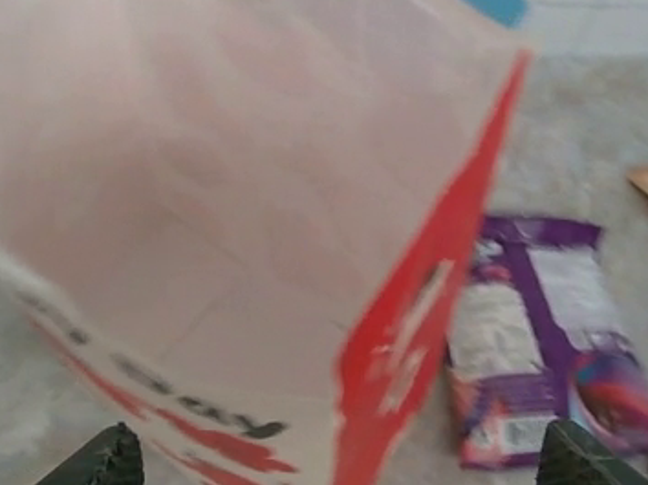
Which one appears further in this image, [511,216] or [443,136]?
[511,216]

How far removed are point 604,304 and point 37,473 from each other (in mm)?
344

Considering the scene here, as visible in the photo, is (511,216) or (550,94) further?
(550,94)

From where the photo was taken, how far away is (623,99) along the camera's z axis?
601 mm

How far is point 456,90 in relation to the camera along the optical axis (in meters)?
0.234

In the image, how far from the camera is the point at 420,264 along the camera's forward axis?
0.175 m

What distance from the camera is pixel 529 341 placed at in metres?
0.417

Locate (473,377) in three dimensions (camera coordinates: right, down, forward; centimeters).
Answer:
(8.4, 7.6, 40.6)

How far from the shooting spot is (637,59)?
25.08 inches

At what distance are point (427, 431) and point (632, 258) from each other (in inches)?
8.12

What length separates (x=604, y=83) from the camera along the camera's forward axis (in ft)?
2.004

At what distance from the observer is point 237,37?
0.311 metres

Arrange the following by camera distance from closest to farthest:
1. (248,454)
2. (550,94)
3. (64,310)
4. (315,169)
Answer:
1. (64,310)
2. (248,454)
3. (315,169)
4. (550,94)

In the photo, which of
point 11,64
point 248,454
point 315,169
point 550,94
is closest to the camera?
point 248,454

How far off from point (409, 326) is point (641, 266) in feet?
1.156

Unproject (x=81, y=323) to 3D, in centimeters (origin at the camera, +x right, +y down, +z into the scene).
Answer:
(-5.4, 1.8, 15.9)

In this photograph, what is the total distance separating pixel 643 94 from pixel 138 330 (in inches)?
18.19

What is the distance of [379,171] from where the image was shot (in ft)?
0.997

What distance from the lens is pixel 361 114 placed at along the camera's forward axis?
0.284m

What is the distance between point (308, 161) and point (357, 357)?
19.1cm

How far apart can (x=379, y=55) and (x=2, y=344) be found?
11.40 inches

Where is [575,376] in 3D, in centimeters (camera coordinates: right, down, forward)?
(14.3, 7.6, 40.8)

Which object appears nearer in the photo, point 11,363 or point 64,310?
point 64,310
